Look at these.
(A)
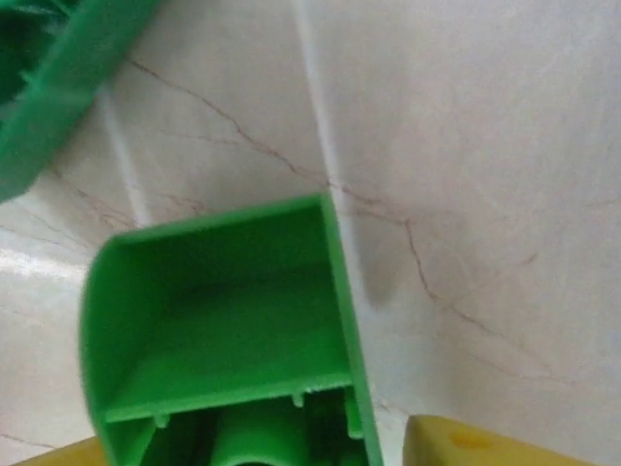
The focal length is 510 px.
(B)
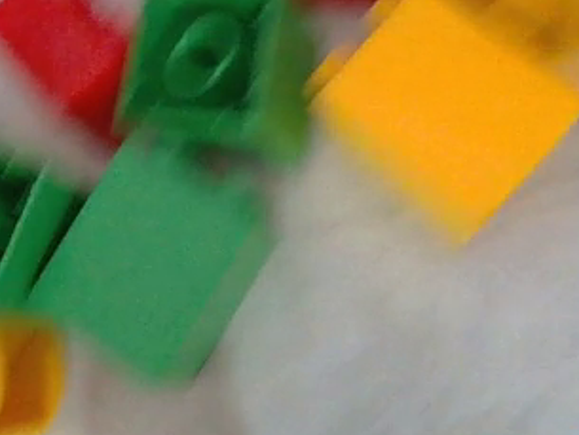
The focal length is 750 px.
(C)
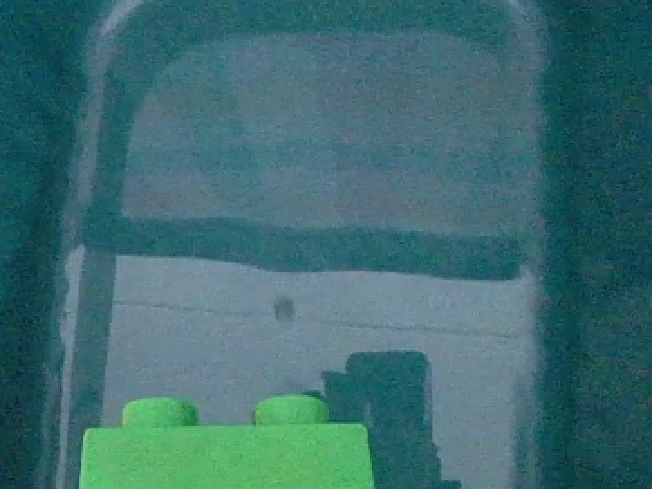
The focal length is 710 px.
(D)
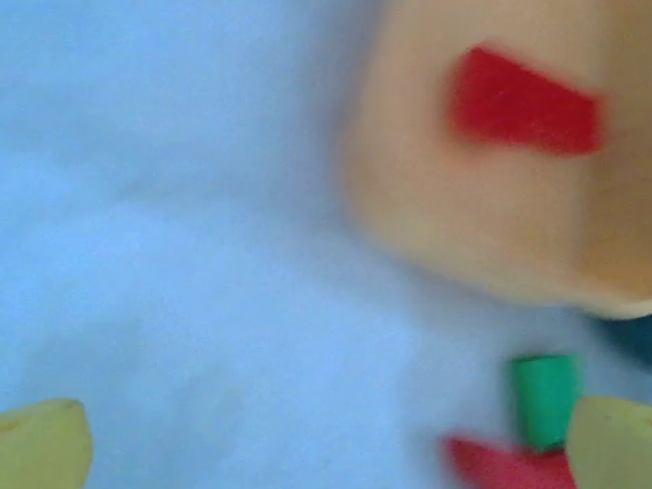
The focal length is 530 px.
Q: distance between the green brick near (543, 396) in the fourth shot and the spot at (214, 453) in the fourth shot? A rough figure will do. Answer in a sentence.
Between the green brick near (543, 396) in the fourth shot and the spot at (214, 453) in the fourth shot, the distance is 152 millimetres.

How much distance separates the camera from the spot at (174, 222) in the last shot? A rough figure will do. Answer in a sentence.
The estimated depth of the spot at (174, 222) in the last shot from the camera is 212 millimetres.

